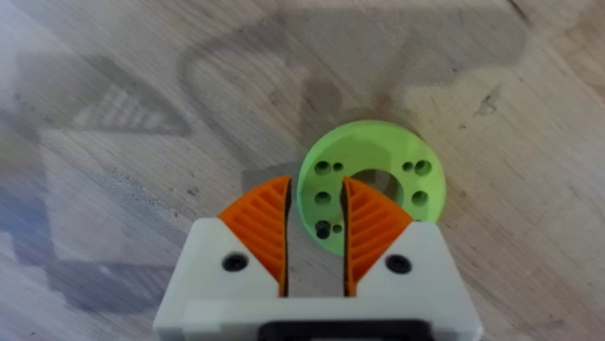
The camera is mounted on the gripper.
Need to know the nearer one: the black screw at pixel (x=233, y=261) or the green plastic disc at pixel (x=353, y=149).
black screw
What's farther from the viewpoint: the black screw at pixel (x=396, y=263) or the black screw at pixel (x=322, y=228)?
black screw at pixel (x=322, y=228)
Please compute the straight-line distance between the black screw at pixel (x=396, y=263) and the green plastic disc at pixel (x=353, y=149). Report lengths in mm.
67
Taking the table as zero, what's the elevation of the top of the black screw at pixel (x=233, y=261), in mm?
113
